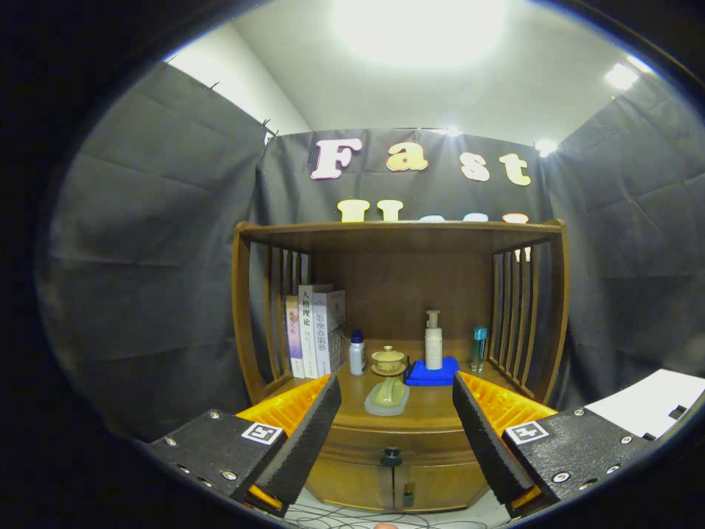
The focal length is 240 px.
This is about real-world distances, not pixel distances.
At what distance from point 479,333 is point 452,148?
1.245 m

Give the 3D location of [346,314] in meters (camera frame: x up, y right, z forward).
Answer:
(-0.167, -0.021, 0.687)

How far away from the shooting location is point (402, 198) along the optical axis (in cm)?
118.1

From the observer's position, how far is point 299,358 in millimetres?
528

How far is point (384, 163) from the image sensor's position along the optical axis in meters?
1.240

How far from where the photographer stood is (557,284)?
273mm

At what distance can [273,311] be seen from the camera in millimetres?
495

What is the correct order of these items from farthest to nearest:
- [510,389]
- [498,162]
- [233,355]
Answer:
[498,162]
[233,355]
[510,389]

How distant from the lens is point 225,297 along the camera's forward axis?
935 millimetres

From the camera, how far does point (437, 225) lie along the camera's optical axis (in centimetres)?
31.9

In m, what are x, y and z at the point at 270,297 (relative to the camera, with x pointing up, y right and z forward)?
(-0.075, -0.173, 0.480)

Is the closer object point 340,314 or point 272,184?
point 340,314

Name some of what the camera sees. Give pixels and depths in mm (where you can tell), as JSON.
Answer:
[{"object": "teal bottle", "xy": [479, 348], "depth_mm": 507}, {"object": "blue cap", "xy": [357, 336], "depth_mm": 557}, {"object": "white pump bottle", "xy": [433, 342], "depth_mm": 542}, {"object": "grey tray", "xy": [388, 398], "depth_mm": 375}, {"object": "dark round knob", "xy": [390, 456]}]

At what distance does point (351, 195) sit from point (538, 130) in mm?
2742

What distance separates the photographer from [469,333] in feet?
1.972

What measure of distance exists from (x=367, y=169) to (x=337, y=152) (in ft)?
0.781

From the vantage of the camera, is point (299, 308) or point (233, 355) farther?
point (233, 355)

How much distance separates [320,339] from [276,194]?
3.196ft
